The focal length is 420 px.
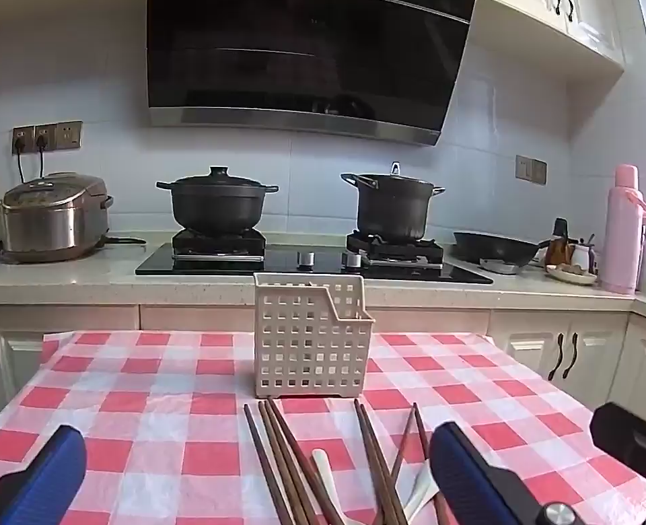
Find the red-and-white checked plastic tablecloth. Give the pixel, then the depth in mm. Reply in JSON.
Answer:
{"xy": [140, 462], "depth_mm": 338}

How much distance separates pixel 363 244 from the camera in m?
1.07

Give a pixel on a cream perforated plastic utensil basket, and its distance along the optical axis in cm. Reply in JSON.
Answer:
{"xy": [311, 338], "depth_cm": 50.0}

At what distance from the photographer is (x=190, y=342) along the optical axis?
675mm

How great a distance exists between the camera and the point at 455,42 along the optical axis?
1.09m

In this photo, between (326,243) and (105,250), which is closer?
(105,250)

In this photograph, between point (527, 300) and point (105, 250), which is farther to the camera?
point (105, 250)

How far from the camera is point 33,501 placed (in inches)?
2.57

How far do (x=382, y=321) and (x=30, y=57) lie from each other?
1.38 meters

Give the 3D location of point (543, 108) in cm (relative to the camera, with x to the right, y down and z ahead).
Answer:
(95.5, -67.3, 151.2)

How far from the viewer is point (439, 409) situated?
1.673 ft

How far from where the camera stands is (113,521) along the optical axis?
0.834ft

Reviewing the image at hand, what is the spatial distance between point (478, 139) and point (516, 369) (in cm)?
105.8

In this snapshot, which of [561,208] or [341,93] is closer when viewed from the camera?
[341,93]

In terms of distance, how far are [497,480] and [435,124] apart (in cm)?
133.4

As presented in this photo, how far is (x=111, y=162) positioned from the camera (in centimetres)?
117.1

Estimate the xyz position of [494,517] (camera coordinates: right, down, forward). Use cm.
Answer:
(4.0, 5.4, 7.4)

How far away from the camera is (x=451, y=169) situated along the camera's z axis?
1.45m

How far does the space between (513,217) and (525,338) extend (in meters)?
0.75
